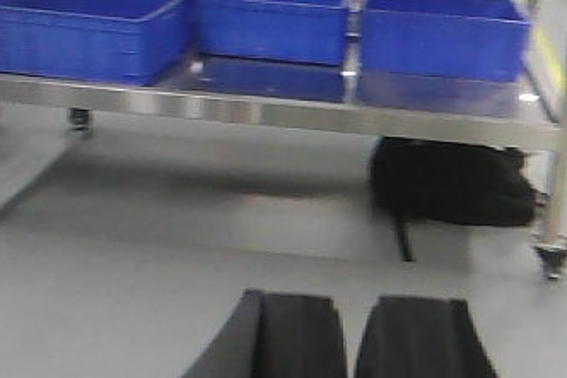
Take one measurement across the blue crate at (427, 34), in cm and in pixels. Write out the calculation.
Physical size ≈ 43.2 cm
Edges: (361, 29), (527, 42)
Size in pixels = sqrt((527 - 361)^2 + (42 - 29)^2) = 167 px
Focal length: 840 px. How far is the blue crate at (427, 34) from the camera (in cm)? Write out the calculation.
Distance from the camera = focal length * physical size / size in pixels = 840 * 43.2 / 167 = 217.3 cm
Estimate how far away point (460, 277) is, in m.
2.019
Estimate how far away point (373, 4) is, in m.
2.406
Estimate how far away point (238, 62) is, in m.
2.262
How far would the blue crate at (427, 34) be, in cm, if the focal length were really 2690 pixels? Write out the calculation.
Distance from the camera = focal length * physical size / size in pixels = 2690 * 43.2 / 167 = 695.9 cm
